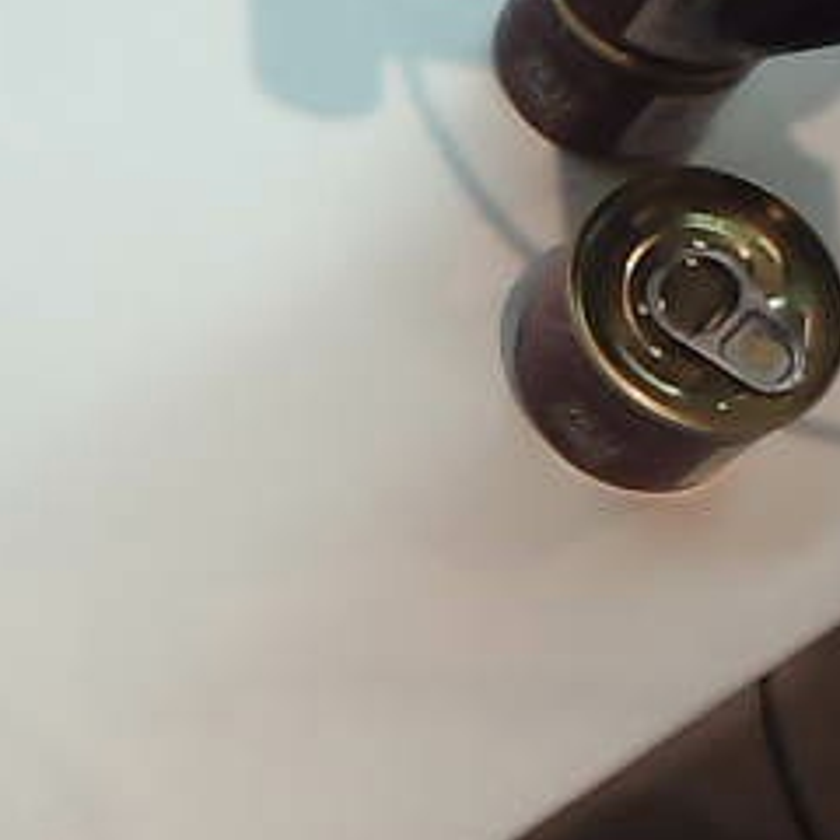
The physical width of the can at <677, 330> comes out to 6.2 cm.
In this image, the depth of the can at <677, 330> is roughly 28.8 cm.
